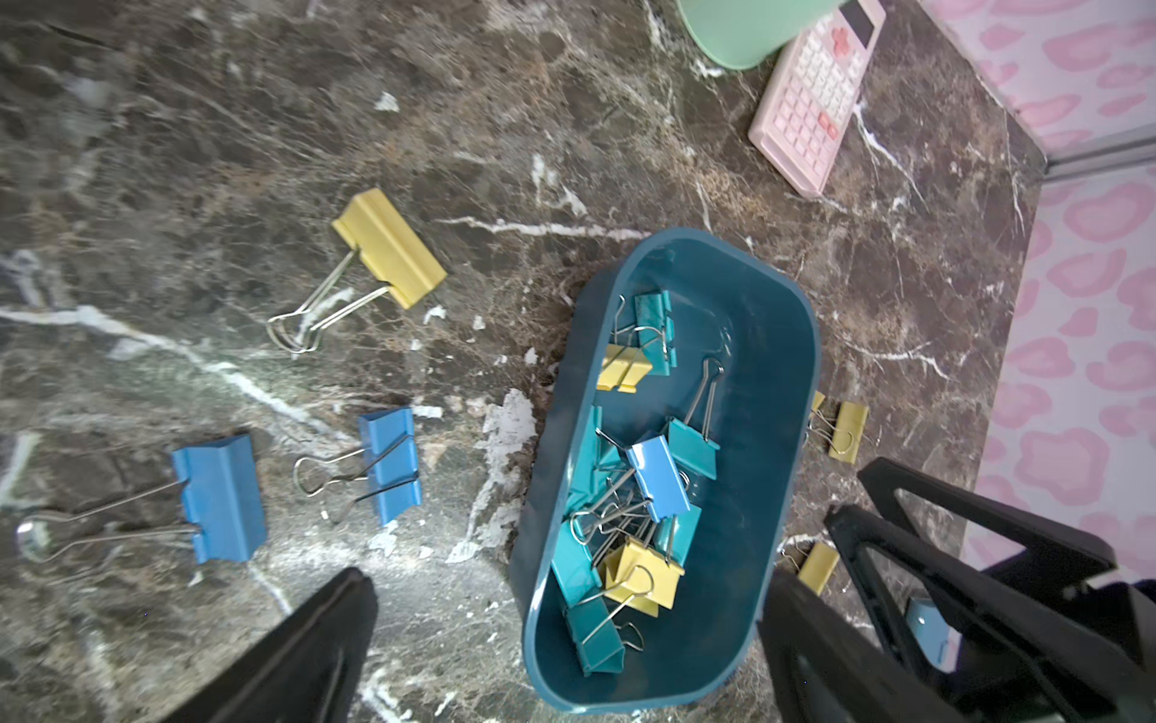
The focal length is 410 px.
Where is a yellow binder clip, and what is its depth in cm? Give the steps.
Location: (383, 242)
Edge pixels: (272, 340), (411, 229)
Size in the image = √((411 − 272)² + (340 − 229)²) = 178 px
Physical size ≈ 8.3 cm
Distance from the camera = focal length × physical size / size in the image = 410 × 8.3 / 178 = 19.1 cm
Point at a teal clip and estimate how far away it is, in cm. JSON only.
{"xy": [652, 305], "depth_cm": 26.8}
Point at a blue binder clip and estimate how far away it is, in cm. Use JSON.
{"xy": [214, 468], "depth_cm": 17.7}
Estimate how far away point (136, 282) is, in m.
0.173
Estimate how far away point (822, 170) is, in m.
0.322
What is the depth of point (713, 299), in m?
0.288
